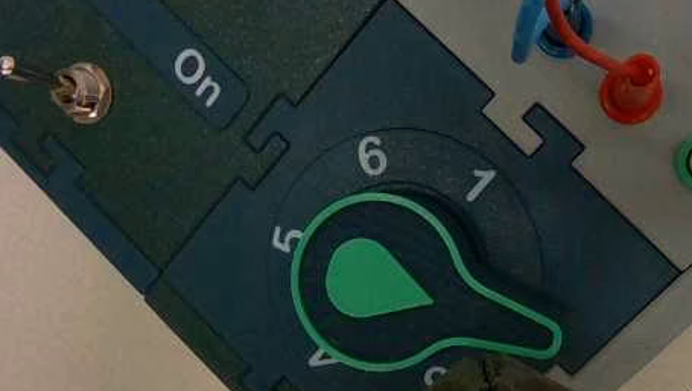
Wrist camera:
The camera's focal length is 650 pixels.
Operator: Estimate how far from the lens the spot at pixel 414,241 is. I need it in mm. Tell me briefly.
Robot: Around 147 mm.
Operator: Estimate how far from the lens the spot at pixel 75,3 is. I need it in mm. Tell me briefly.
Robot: Around 198 mm.
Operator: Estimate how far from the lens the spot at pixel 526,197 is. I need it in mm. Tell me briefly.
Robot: Around 154 mm.
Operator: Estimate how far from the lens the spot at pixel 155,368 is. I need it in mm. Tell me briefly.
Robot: Around 299 mm.
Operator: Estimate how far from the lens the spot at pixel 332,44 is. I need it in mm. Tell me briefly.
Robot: Around 171 mm.
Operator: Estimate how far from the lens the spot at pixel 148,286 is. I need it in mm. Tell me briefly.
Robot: Around 193 mm.
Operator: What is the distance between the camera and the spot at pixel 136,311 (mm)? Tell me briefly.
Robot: 301 mm from the camera.
